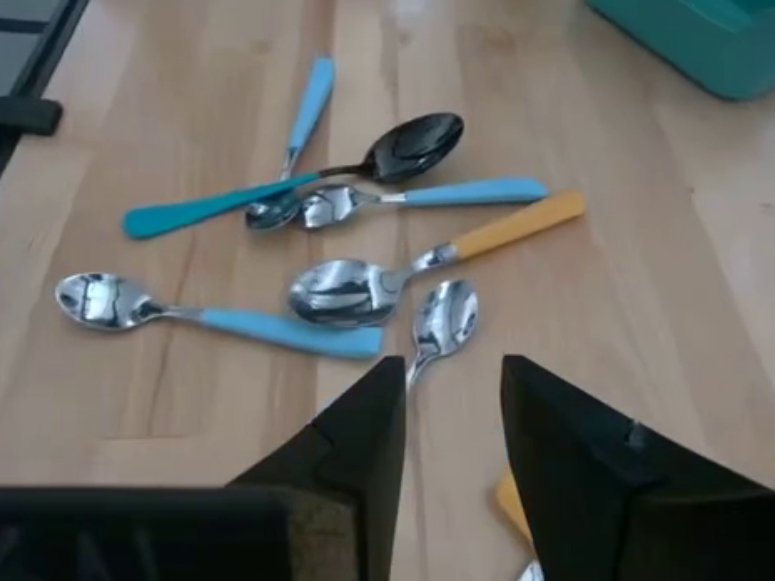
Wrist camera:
Relative to the fingertips, is the orange handle at (562,206) or the silver spoon at (102,299) nearer? The silver spoon.
Tell me if the blue handle at (354,344) is further right than the fingers. No.
How far should I advance the hand so its fingertips are level with the blue handle at (354,344) (m)? 0.135 m.
